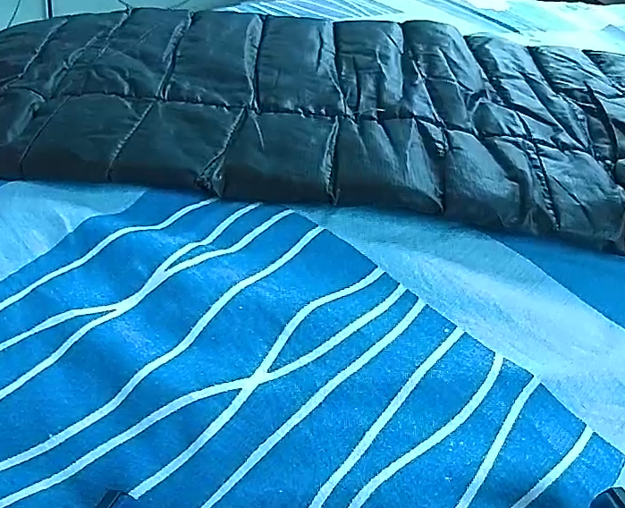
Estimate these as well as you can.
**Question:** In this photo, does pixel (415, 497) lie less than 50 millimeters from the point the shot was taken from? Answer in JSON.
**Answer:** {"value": false}

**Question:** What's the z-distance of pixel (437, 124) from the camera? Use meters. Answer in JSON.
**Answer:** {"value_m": 0.211}

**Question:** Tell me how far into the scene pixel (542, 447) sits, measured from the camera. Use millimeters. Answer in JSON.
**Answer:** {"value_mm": 119}

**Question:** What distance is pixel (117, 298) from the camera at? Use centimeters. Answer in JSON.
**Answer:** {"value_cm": 15.0}

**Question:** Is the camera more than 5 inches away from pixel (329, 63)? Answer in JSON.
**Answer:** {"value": true}

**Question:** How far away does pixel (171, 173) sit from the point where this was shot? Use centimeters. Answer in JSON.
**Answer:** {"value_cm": 18.7}

